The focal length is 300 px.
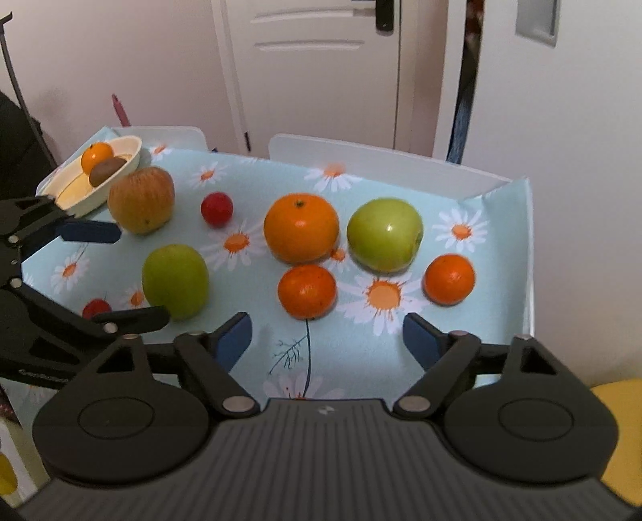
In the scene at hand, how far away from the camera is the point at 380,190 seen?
297 mm

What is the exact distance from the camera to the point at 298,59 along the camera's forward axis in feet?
3.534

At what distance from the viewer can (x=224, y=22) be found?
3.363 ft

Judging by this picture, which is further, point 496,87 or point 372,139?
point 372,139

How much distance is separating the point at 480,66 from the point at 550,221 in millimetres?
223

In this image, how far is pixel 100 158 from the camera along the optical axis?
0.351 metres

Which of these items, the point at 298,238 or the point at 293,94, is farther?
the point at 293,94

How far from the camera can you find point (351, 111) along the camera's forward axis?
116.3cm

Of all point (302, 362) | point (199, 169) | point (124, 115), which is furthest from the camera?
point (124, 115)

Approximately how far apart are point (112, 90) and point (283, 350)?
3.639 feet

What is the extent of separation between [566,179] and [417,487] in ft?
1.259

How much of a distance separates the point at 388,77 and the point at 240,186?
0.954 m

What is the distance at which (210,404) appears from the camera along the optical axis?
5.7cm

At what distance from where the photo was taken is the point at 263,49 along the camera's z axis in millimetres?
1090

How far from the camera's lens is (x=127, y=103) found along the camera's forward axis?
2.750 ft

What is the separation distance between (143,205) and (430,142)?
3.718ft

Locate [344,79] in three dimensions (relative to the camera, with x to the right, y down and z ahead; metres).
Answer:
(0.079, -0.674, 1.071)

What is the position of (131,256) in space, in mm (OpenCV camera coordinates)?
(-193, 10, 255)

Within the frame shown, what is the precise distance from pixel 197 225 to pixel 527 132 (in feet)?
1.215

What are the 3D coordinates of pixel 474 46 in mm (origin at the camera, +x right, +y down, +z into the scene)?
(158, -211, 233)

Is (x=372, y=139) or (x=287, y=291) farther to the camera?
(x=372, y=139)

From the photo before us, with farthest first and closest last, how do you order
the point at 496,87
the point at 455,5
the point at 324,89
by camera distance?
the point at 324,89
the point at 496,87
the point at 455,5

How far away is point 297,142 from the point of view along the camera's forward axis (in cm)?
31.9
